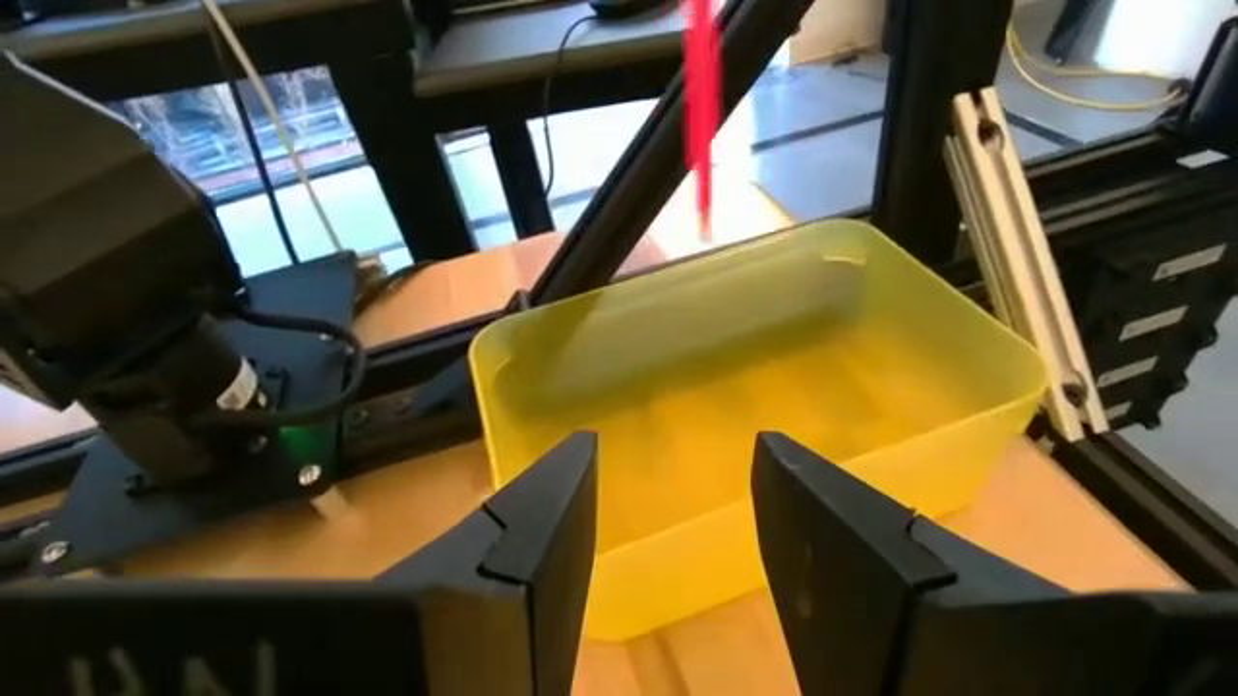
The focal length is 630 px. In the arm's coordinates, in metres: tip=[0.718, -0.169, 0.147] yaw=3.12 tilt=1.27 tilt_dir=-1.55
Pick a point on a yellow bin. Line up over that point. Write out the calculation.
Yellow bin: pixel (658, 308)
Going straight down, the gripper lands: below the picture
Error right in the picture ≈ -0.006 m
Error up in the picture ≈ 0.166 m
Picture right, in the arm's axes = (cos(yaw), sin(yaw)) = (cos(3.12), sin(3.12)) = (-1.000, 0.022)
Picture up, in the arm's axes = (-sin(yaw), cos(yaw)) = (-0.022, -1.000)
Move = error right · picture right + error up · picture up = -0.006 · (-1.000, 0.022) + 0.166 · (-0.022, -1.000) = (0.002, -0.166) m
New position = tip + move = (0.718, -0.169) + (0.002, -0.166) = (0.720, -0.335) m
Distance to move = √(0.002² + (-0.166)²) = 0.166 m
Lined up already (within 0.02 m)? 0.166 ≥ 0.02, so no
